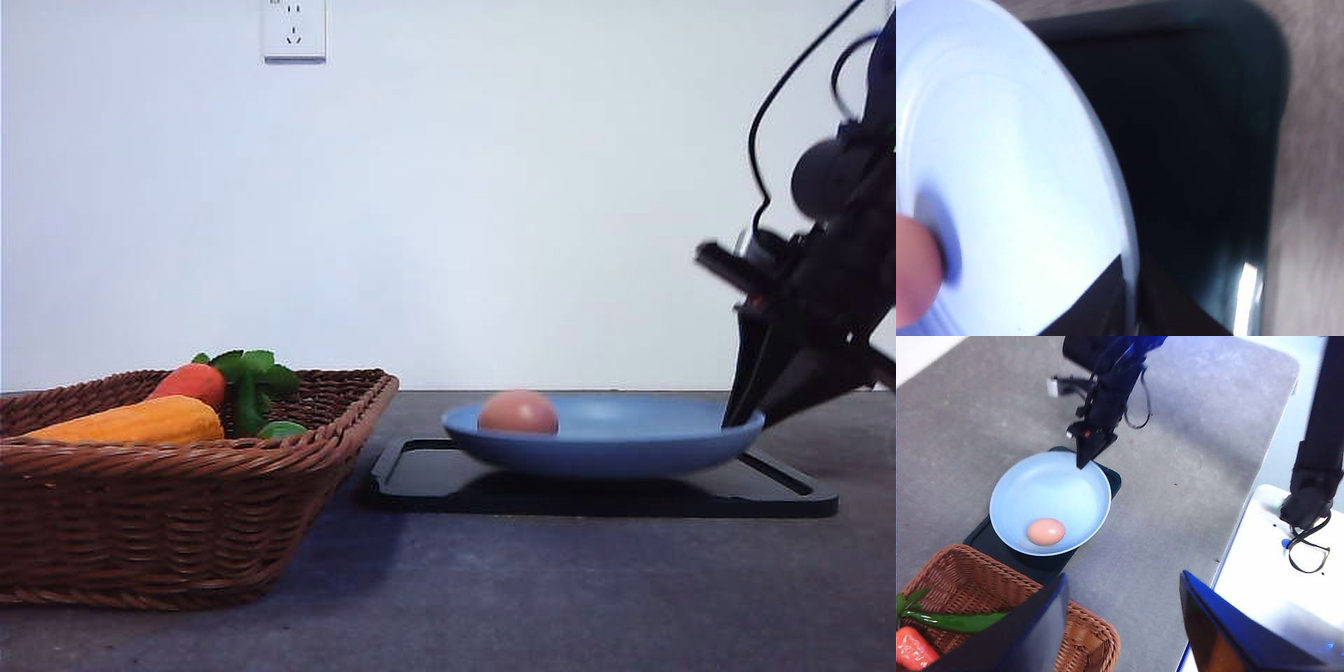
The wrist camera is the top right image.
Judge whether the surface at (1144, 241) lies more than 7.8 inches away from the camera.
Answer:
no
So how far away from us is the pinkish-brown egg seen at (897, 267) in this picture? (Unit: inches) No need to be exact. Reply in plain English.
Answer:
The depth is 7 inches.
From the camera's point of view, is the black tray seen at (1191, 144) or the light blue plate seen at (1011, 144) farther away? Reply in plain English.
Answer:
The light blue plate is farther.
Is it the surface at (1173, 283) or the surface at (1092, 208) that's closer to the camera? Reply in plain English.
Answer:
It's the surface at (1173, 283).
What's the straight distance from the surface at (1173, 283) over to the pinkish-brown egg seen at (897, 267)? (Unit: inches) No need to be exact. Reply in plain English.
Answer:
The distance is about 6 inches.
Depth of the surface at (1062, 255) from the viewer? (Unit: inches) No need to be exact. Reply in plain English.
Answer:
Roughly 6 inches from the viewpoint.
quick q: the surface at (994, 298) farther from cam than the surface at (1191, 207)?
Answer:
yes
